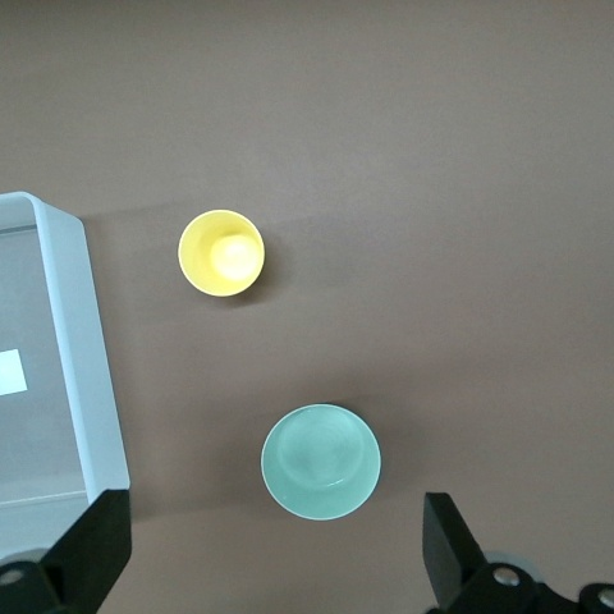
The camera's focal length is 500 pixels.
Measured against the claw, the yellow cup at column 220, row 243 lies left.
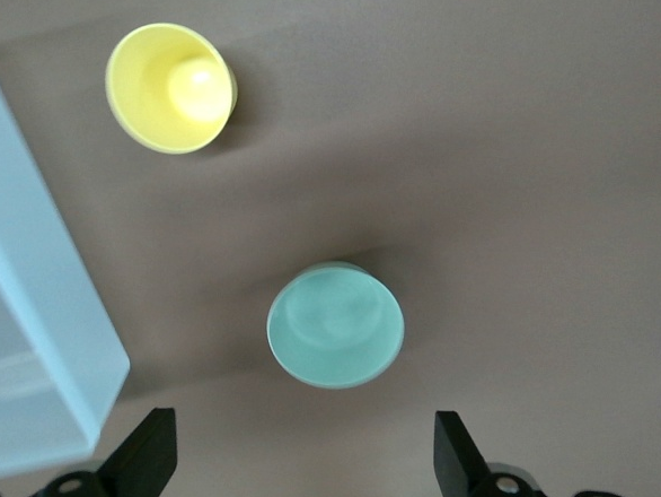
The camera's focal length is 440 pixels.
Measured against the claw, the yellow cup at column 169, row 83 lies left.
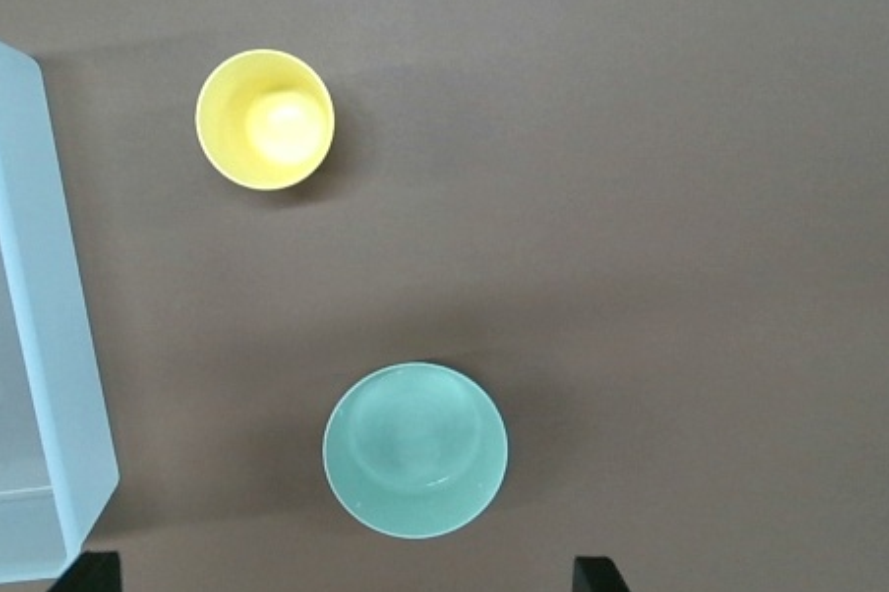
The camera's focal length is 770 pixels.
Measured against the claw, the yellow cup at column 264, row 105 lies left.
